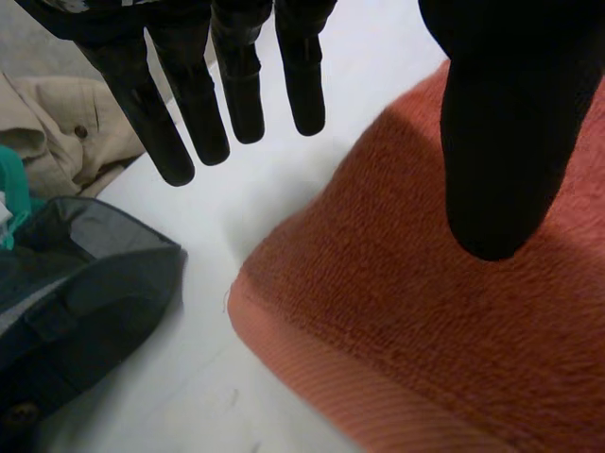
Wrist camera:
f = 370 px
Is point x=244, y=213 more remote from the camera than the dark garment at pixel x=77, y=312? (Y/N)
Y
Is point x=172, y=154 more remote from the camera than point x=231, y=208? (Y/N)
N
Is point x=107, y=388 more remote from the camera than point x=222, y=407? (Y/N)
Y
